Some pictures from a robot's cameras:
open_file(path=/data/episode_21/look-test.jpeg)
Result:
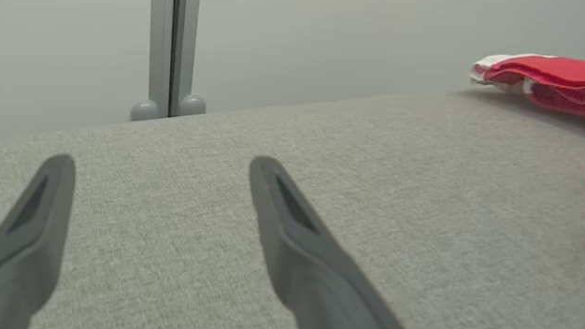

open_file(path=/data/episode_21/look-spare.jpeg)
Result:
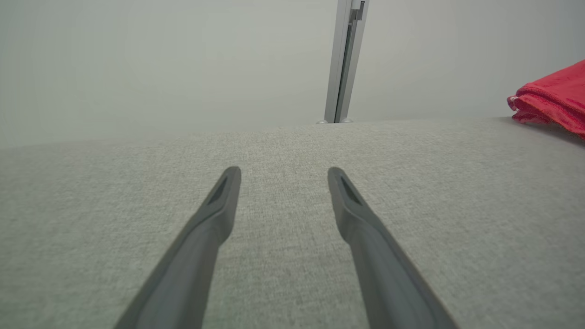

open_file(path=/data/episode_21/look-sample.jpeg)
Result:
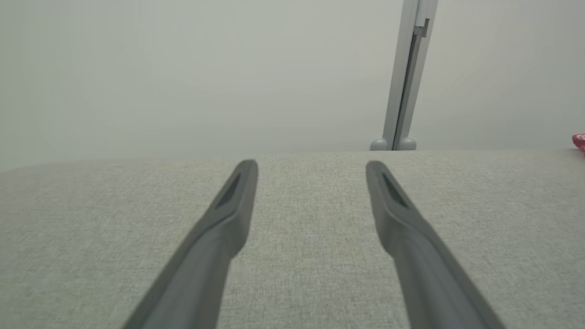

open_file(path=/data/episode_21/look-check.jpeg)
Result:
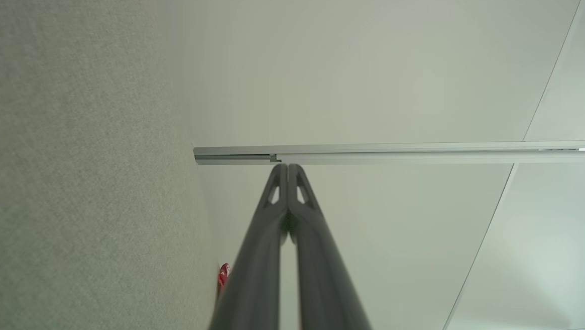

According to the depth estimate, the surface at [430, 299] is 40.9 in from the camera.
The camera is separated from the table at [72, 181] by 7.0 in.
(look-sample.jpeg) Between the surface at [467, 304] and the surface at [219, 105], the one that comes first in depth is the surface at [467, 304].
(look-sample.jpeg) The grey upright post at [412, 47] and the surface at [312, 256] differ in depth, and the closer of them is the surface at [312, 256].
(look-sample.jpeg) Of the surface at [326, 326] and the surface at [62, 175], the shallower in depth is the surface at [326, 326].
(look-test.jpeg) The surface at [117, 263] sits 7.4 in from the camera.
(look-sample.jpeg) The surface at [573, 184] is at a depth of 10.7 in.
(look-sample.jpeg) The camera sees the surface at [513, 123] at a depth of 25.0 in.
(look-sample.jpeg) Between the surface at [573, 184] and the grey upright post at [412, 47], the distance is 15.9 in.
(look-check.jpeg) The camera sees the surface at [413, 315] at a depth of 42.8 in.
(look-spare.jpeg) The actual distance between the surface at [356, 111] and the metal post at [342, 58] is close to 5.8 in.
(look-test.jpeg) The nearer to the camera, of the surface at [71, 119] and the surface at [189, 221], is the surface at [189, 221].
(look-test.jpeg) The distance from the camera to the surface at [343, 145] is 12.5 in.
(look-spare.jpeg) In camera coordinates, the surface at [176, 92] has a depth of 19.5 in.
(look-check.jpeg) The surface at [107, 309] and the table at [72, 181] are 4.6 in apart.
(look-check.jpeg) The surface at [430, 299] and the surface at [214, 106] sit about 45.1 in from each other.
